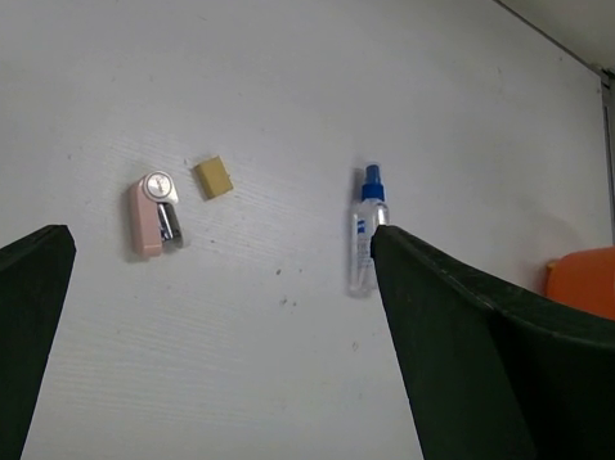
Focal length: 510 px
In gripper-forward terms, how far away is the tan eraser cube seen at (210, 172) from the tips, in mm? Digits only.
199
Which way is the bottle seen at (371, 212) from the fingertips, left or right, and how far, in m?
right by 0.135
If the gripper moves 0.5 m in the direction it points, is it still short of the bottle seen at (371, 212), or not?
No
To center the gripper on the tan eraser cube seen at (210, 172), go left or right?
left
